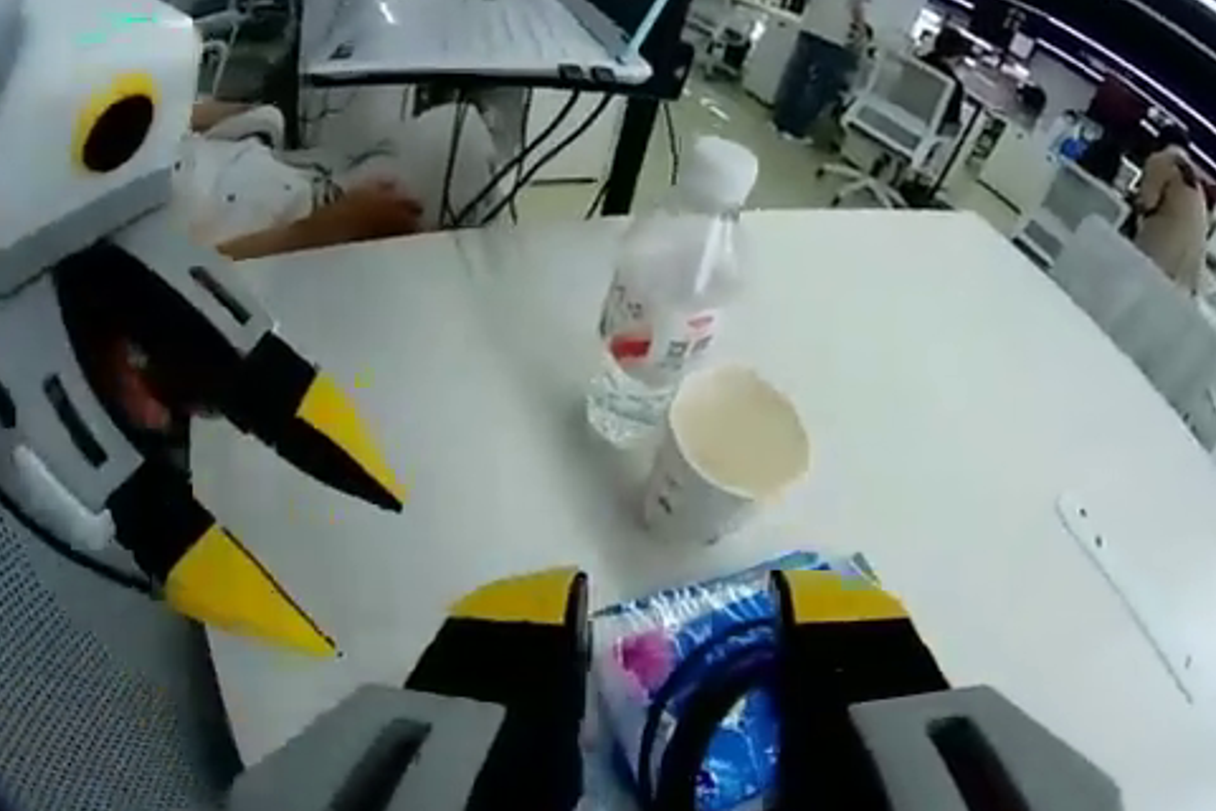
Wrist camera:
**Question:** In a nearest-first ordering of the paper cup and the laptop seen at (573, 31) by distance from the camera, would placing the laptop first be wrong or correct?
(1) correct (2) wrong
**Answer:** (2) wrong

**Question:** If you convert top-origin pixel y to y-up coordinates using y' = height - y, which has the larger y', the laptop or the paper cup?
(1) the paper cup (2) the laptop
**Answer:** (2) the laptop

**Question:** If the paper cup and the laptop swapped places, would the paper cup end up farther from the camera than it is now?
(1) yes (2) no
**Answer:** (1) yes

